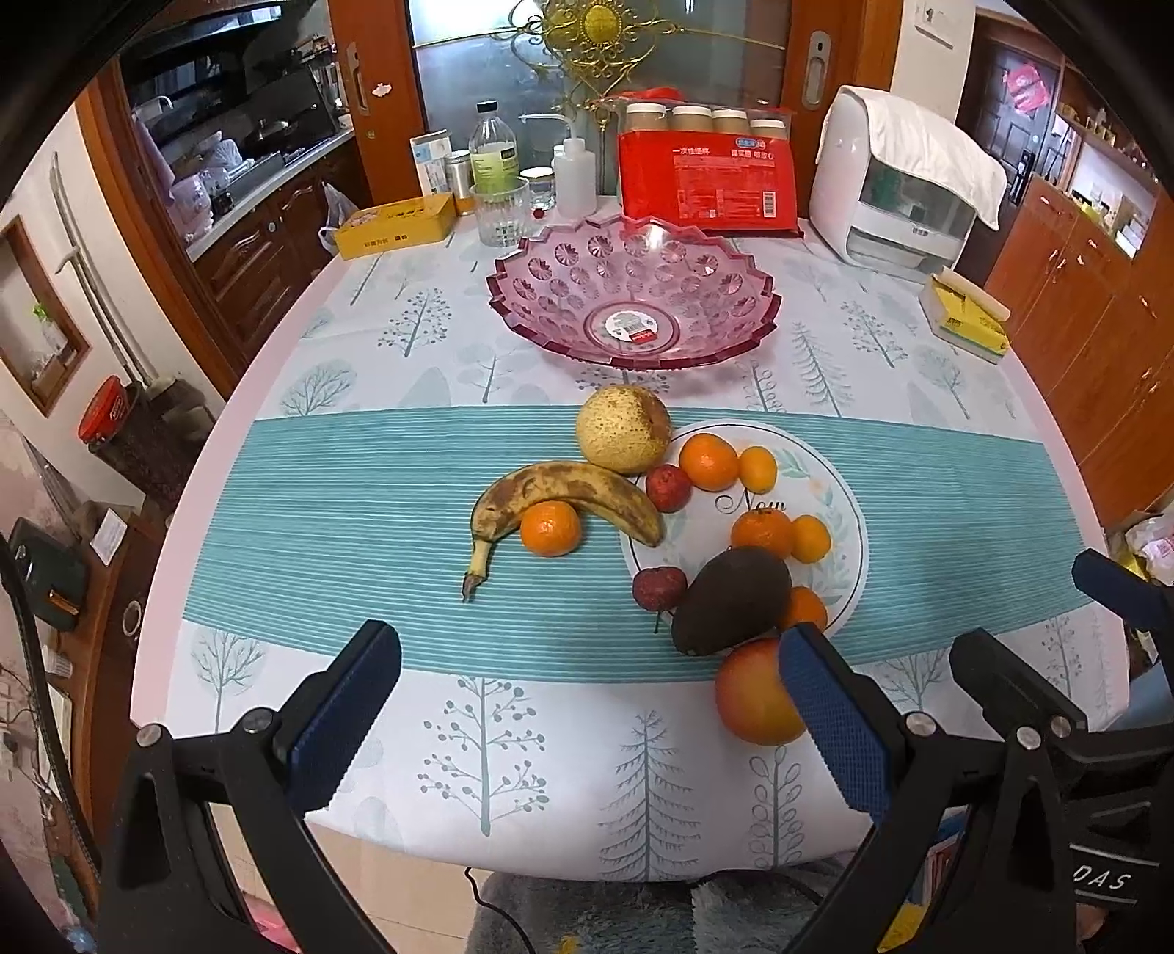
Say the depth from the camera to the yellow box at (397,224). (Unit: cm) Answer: 54.6 centimeters or so.
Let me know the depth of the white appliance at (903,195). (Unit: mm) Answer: It's about 420 millimeters away.
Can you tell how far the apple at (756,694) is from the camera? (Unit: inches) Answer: About 8.4 inches from the camera.
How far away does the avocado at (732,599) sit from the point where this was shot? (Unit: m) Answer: Roughly 0.249 meters.
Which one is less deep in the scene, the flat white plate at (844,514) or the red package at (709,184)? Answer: the flat white plate
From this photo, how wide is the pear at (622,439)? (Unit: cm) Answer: That'd be about 6.7 centimeters.
